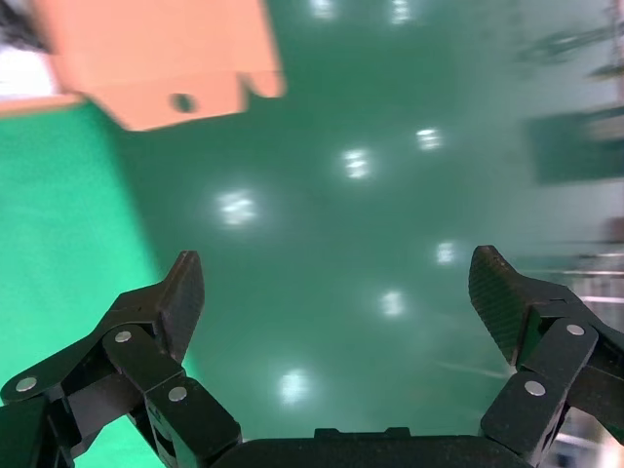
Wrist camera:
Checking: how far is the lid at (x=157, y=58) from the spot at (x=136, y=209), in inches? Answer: Roughly 6.2 inches.
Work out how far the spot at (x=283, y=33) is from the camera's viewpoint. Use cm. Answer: Roughly 53.6 centimeters.
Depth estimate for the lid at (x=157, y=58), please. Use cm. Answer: Roughly 43.4 centimeters.
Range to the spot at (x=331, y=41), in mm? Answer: Roughly 587 millimeters.
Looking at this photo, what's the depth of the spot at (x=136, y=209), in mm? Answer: Roughly 409 millimeters.
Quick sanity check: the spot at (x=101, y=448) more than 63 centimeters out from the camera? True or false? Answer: False.
